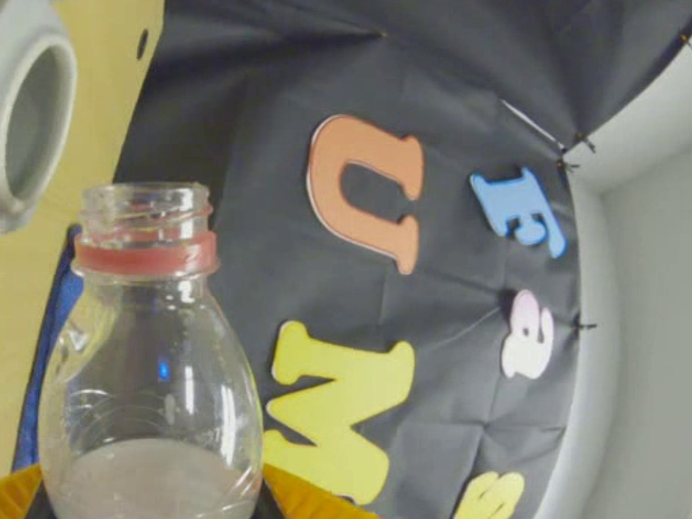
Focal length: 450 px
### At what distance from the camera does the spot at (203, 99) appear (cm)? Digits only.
72.7

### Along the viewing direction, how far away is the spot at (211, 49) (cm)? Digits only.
75.4

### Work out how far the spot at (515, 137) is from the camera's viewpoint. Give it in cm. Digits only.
127.1

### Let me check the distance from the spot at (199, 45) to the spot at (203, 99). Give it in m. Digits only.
0.153

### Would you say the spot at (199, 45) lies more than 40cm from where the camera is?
Yes

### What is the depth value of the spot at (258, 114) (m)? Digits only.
0.778

